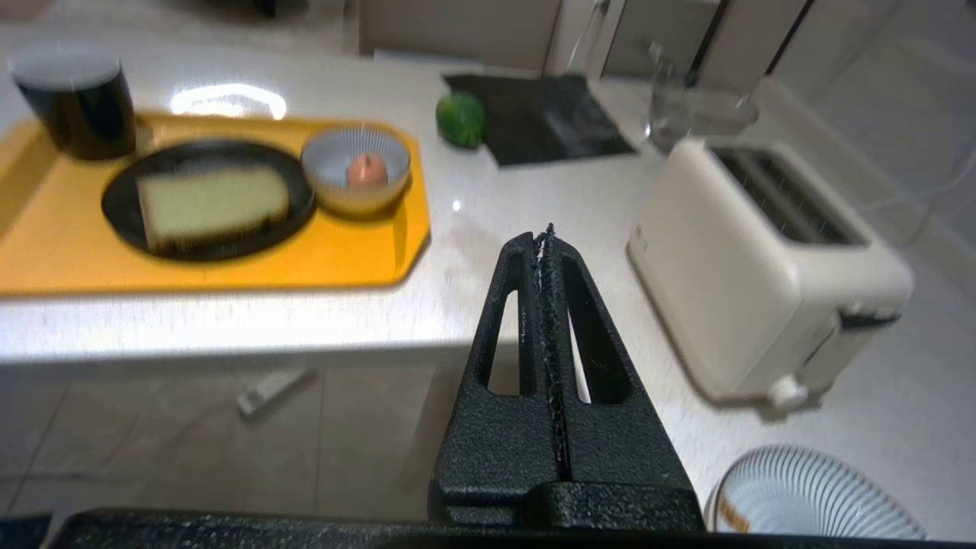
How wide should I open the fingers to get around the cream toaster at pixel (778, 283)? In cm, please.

23.5

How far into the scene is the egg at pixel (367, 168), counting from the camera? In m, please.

0.538

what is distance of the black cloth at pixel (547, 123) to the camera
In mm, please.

773

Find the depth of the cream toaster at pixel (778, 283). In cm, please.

36.2

